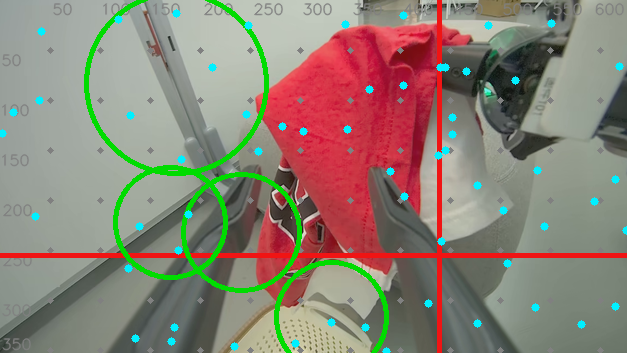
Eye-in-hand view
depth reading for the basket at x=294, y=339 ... 48.5cm
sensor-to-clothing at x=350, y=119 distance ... 14.8cm
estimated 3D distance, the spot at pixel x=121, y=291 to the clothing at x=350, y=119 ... 78.3cm
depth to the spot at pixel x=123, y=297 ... 64.6cm
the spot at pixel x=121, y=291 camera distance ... 65.9cm
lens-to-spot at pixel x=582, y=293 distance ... 54.8cm
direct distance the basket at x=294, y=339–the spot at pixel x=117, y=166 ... 55.7cm
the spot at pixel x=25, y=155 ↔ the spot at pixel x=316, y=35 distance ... 98.1cm
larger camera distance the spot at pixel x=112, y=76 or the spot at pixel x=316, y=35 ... the spot at pixel x=316, y=35
